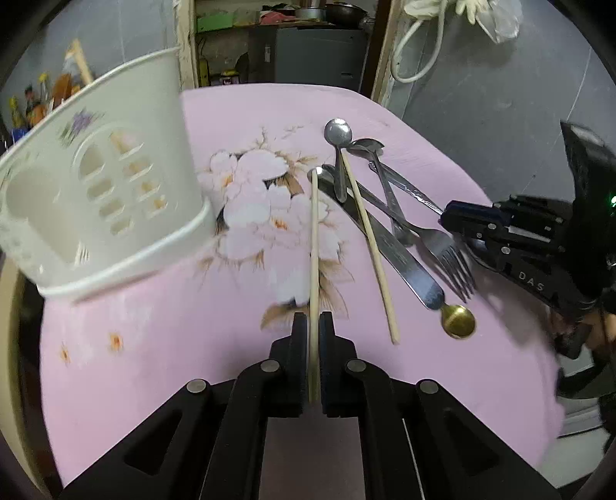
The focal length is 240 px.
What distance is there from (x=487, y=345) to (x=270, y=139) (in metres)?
0.283

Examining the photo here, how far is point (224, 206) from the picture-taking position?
0.180m

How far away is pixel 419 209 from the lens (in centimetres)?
19.7

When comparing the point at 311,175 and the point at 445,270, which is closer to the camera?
the point at 445,270

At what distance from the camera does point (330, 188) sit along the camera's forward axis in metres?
0.205

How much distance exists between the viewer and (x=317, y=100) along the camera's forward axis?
317 mm

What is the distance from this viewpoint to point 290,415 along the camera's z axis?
0.068 meters

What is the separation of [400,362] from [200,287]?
133mm

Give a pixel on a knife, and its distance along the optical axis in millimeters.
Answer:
[400, 262], 168 millimeters

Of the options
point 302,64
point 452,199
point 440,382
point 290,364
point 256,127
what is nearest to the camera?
point 290,364

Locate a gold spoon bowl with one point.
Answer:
(457, 321)

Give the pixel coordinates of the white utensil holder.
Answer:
(107, 192)

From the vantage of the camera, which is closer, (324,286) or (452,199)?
(324,286)

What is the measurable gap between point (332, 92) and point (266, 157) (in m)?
0.261

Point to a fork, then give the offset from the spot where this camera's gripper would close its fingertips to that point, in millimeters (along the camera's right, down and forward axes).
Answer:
(446, 250), offset (106, -42, 30)

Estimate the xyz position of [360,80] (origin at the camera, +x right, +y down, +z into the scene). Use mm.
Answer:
(284, -988, 1008)

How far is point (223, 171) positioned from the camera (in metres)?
0.202

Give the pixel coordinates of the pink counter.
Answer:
(153, 346)

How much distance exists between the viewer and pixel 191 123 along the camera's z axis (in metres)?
0.248

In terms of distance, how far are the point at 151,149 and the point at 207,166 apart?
0.123 meters

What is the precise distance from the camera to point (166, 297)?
5.22 inches

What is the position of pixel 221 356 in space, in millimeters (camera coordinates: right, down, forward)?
(-49, 54, 118)
